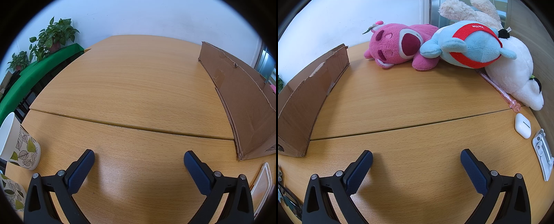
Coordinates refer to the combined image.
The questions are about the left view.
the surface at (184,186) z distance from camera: 8.7 cm
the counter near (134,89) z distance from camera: 17.4 cm
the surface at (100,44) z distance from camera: 42.9 cm
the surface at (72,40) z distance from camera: 58.5 cm
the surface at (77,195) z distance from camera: 7.8 cm
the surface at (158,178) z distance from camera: 9.5 cm
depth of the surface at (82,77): 20.8 cm
